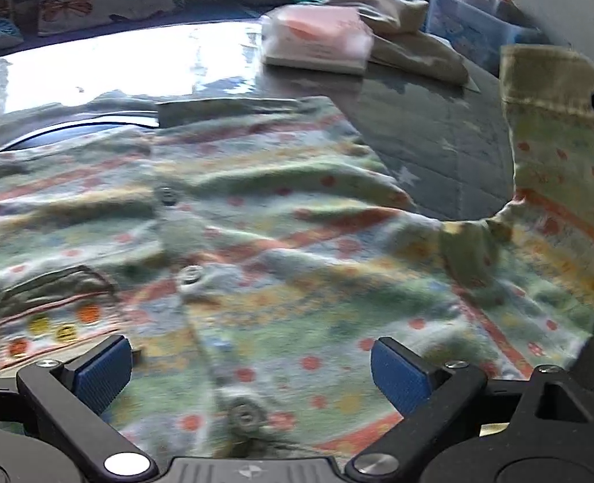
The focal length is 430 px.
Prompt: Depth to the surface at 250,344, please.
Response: About 20.5cm.

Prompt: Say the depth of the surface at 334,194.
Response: Roughly 30.1cm.

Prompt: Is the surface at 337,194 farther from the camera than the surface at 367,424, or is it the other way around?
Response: The surface at 337,194 is deeper.

